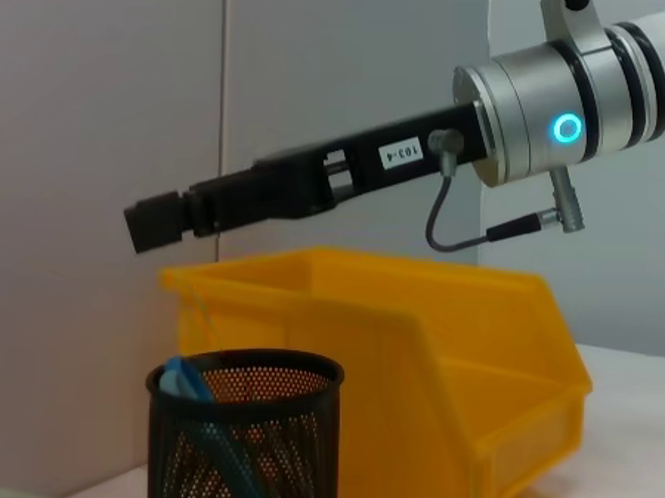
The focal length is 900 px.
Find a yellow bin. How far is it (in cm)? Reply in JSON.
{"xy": [429, 350], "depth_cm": 43.6}
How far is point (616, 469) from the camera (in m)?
0.570
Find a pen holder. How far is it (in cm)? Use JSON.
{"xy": [243, 426], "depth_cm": 35.4}
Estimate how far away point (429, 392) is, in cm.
43.7
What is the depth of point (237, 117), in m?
0.617
